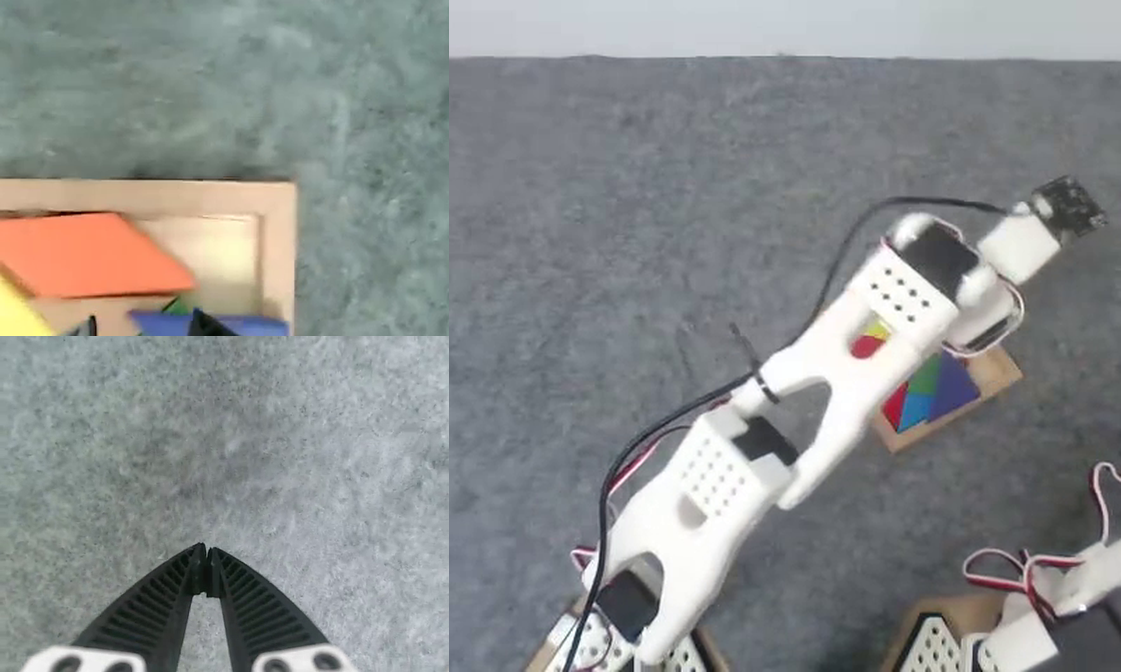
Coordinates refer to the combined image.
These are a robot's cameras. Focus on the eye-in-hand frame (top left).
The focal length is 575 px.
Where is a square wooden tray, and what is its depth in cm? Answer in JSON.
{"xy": [99, 192], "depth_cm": 18.1}
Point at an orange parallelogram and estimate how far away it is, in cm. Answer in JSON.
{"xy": [73, 254], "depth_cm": 18.1}
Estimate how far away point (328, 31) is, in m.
0.178
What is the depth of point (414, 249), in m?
0.185
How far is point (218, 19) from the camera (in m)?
0.180
